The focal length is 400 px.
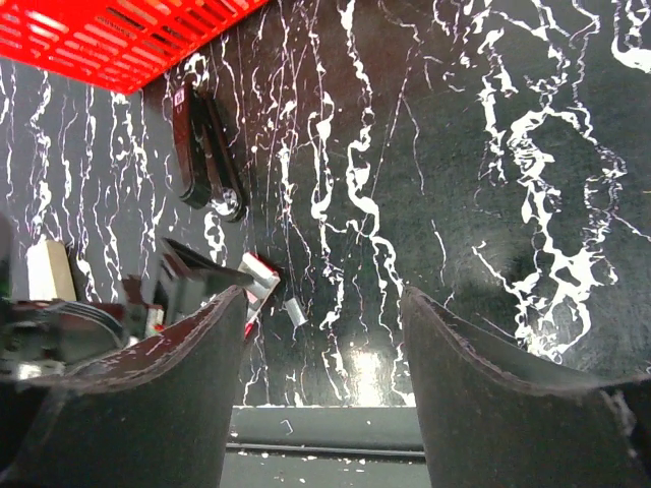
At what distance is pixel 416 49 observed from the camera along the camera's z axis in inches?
13.55

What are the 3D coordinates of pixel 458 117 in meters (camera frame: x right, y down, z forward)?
(0.105, -0.107, 0.325)

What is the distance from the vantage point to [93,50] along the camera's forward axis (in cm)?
39.8

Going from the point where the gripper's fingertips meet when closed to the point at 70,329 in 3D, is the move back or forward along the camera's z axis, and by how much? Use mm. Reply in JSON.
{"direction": "forward", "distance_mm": 72}

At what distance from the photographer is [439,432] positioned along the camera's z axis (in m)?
0.099

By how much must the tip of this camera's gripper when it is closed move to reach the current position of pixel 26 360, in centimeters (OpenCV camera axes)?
(-15.6, 3.9, 5.5)

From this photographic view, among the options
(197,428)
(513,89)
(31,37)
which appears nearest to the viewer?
(197,428)

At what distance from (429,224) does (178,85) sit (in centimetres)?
33.9

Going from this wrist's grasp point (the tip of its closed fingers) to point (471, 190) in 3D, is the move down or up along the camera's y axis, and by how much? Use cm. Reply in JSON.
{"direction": "up", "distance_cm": 6.5}

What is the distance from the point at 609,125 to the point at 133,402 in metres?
0.335

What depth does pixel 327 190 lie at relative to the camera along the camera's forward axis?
1.217 ft

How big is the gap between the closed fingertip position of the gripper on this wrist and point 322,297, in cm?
21.7

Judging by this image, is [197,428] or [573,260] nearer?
[197,428]

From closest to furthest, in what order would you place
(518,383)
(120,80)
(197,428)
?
(518,383)
(197,428)
(120,80)

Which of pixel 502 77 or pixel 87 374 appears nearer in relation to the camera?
pixel 87 374

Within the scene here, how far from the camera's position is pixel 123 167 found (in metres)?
0.494

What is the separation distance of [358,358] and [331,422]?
0.065 m

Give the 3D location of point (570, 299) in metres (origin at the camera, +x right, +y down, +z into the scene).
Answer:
(0.172, 0.037, 0.282)

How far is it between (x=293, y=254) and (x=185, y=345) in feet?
0.954

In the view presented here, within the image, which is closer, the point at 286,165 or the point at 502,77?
the point at 502,77

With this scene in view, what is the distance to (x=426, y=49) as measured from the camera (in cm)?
34.0

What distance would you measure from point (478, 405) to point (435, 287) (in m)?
0.255

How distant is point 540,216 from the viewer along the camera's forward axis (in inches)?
11.57

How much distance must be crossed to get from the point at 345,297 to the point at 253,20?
1.019 feet

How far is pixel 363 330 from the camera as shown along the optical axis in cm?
34.6

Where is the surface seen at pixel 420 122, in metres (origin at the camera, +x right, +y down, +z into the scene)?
(0.077, -0.107, 0.338)

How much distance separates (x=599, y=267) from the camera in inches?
10.86
